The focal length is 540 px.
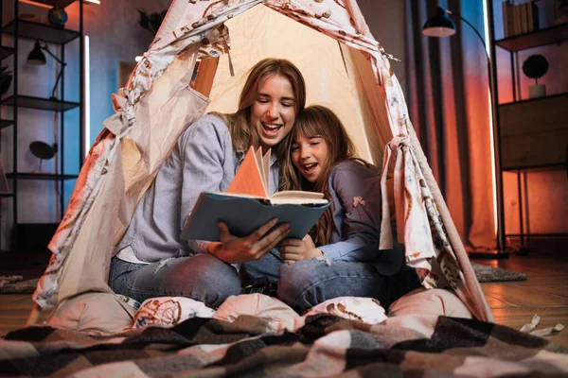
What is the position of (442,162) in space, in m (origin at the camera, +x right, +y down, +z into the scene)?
(1.14, -0.19, 3.90)

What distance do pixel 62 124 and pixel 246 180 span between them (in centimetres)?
352

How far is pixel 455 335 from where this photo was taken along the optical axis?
99 cm

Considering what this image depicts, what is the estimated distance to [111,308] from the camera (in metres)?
1.23

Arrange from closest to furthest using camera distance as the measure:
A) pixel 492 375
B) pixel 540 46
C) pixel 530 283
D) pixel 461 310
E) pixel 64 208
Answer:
pixel 492 375
pixel 461 310
pixel 530 283
pixel 540 46
pixel 64 208

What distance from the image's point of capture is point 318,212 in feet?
3.78

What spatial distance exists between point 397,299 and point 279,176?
0.52 metres

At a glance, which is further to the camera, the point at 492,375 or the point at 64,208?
the point at 64,208

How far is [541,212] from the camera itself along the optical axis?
360cm

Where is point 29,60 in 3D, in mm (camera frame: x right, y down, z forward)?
(-1857, -937, 3975)

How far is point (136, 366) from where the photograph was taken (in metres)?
0.80

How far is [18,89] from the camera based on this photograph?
411 cm

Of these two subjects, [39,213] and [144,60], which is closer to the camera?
[144,60]

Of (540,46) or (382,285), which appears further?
(540,46)

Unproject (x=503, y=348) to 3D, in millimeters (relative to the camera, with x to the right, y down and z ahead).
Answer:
(366, 267, 910)

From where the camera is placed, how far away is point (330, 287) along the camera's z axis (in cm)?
130

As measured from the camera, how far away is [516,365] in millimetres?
737

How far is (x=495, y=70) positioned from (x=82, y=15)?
309 cm

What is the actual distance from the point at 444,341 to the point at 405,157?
0.47m

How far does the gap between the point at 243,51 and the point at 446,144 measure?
229 centimetres

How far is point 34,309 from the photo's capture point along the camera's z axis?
3.85 ft

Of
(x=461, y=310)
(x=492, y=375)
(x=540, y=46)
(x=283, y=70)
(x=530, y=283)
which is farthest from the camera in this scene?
(x=540, y=46)

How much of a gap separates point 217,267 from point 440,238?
0.52 m
